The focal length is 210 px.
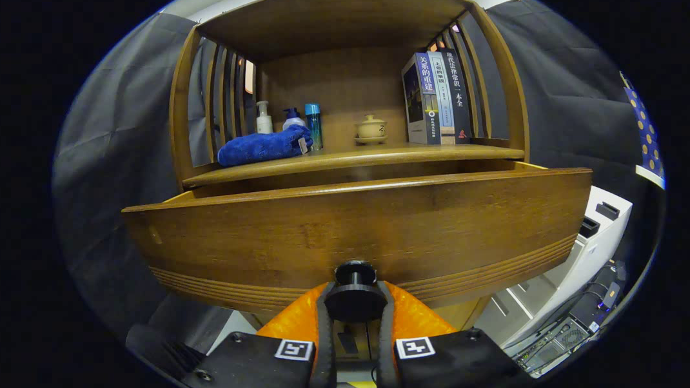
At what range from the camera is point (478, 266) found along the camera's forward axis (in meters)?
0.145

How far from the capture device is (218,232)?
144mm

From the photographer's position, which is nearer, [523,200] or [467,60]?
[523,200]

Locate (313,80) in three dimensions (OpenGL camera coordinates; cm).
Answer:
(-10.8, 41.9, -58.2)

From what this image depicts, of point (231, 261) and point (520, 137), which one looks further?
point (520, 137)

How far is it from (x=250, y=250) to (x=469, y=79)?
0.527 meters

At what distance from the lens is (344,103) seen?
0.602 m

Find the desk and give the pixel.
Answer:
(391, 153)

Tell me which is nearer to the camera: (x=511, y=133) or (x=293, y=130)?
(x=511, y=133)

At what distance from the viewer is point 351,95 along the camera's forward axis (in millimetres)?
592

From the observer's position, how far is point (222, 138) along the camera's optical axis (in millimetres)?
416

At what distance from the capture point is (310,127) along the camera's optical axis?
57.2 centimetres

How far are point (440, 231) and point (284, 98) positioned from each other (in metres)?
0.663

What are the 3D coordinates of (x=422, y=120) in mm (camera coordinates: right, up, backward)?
(170, 189, -424)

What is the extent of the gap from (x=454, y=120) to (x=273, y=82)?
1.874 feet

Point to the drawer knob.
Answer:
(354, 275)

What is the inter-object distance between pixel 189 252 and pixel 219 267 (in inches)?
1.51

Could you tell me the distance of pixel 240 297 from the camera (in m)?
0.161

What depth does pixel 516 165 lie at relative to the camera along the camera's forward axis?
0.229 meters
